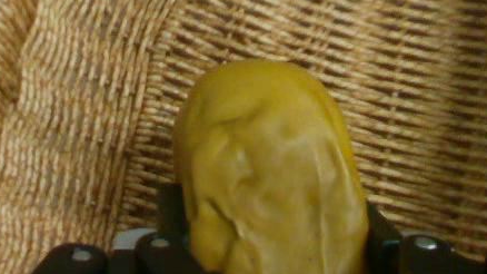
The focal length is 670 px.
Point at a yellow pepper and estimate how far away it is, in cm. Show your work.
Location: (276, 204)
Edges: (185, 203), (359, 184)
Apparent size = sqrt((359 - 185)^2 + (203 - 184)^2) = 175 px
Actual size ≈ 4.0 cm
Distance = focal length * actual size / apparent size = 670 * 4.0 / 175 = 15.3 cm
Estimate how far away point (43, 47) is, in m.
0.220
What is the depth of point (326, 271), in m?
0.147
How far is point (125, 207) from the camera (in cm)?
24.2
